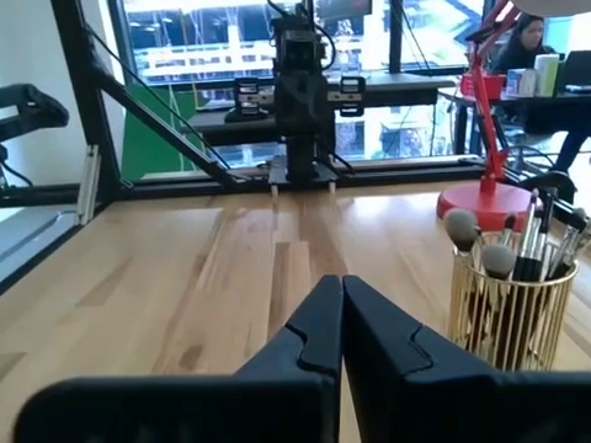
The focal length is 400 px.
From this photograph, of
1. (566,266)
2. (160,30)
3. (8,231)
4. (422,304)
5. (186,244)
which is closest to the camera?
(566,266)

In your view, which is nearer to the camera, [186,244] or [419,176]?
[186,244]

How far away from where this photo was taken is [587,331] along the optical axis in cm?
34.3

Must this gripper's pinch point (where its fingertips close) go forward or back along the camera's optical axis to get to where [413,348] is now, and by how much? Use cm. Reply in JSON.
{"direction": "back", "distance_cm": 4.3}

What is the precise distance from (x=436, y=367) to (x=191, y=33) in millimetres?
3601

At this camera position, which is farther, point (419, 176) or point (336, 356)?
point (419, 176)

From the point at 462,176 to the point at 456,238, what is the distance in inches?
21.03

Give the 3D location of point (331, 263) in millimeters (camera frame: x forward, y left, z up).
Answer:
(486, -45, -52)

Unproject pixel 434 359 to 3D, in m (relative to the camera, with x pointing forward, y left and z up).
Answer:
(0.062, -0.022, -0.022)

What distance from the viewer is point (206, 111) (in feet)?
4.33

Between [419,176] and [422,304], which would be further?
[419,176]

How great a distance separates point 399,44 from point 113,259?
54.10 inches

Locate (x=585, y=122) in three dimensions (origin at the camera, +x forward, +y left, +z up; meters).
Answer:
(2.633, -1.973, 0.675)

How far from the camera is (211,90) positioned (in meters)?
3.36

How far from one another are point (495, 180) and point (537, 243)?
329 mm

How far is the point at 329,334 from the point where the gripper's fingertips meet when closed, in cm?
3.8

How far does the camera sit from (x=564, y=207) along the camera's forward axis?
1.856ft

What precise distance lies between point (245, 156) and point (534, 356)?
3.160ft

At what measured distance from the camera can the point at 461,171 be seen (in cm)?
74.9

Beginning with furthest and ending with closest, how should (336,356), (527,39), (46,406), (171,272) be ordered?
(527,39)
(171,272)
(336,356)
(46,406)

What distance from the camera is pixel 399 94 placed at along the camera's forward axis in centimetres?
111.5

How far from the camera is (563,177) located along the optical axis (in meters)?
0.63

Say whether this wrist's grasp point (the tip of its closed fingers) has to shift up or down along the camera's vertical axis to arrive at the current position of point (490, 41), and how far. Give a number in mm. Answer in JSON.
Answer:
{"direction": "up", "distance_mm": 287}

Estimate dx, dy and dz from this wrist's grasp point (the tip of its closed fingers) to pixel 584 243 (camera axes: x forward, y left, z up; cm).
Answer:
(14.4, -17.5, 0.5)

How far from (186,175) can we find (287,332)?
2.609 ft

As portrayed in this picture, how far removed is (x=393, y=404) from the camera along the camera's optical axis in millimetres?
63

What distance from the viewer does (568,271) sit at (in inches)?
10.47
